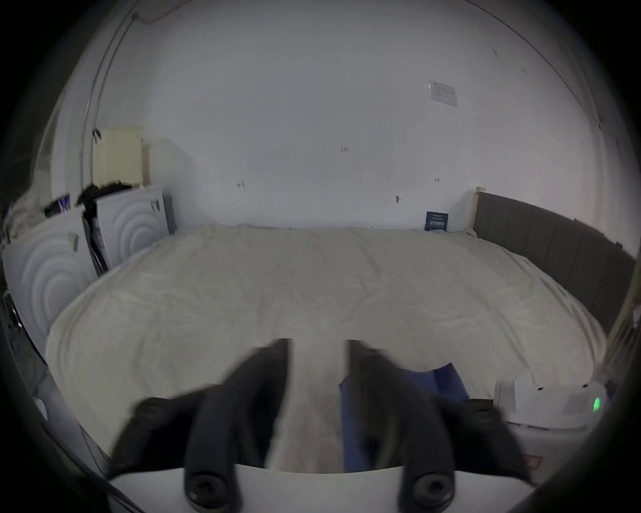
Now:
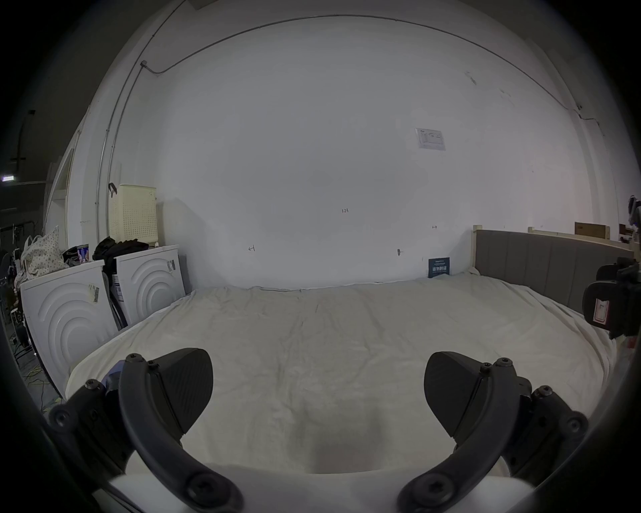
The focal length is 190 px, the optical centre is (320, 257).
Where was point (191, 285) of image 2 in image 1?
[175, 225]
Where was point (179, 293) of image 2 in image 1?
[163, 233]
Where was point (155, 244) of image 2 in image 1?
[139, 185]
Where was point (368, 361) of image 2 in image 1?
[363, 299]
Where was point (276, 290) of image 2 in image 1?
[265, 228]
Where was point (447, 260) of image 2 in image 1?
[445, 216]
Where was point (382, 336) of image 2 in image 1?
[378, 276]
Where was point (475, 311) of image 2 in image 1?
[475, 267]
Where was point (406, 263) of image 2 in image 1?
[404, 212]
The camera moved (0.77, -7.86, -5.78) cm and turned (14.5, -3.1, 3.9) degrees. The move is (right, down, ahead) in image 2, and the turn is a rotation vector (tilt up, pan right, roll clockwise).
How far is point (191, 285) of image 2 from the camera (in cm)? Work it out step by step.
In image 1: (175, 225)
Lens distortion: too large to triangulate
Depth ≈ 133.2 cm
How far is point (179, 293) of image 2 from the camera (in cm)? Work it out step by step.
In image 1: (163, 233)
Lens distortion: too large to triangulate
Depth ≈ 114.6 cm
